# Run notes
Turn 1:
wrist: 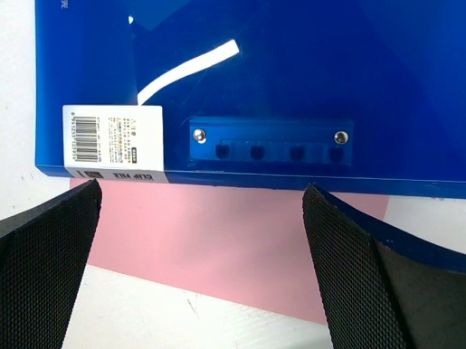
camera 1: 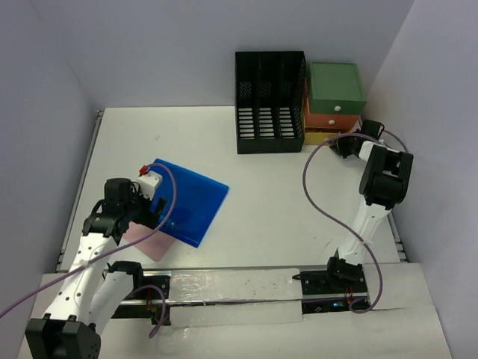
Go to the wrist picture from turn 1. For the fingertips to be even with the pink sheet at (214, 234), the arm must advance 0.028 metres.
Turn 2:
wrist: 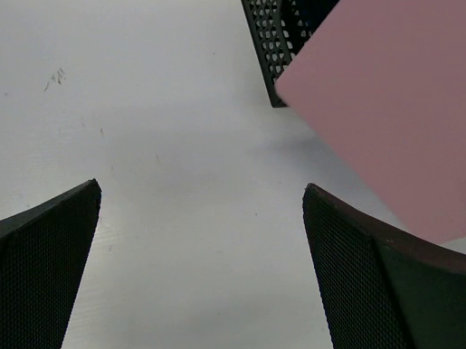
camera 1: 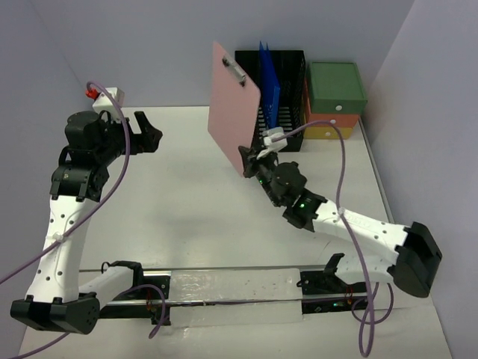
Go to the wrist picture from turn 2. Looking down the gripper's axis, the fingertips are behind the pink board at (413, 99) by 0.123 metres.
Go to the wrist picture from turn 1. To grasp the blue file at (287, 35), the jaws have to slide right.
